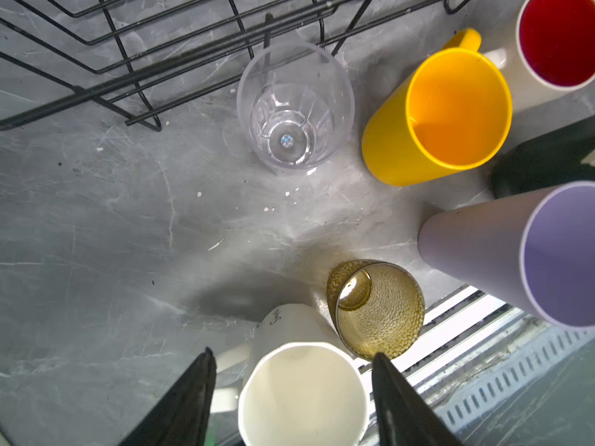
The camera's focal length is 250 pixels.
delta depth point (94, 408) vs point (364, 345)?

Roughly 3.4 cm

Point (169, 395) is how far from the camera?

Roughly 7.1 cm

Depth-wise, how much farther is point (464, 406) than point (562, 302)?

Roughly 10.8 cm

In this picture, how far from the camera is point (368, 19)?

Roughly 27.3 cm

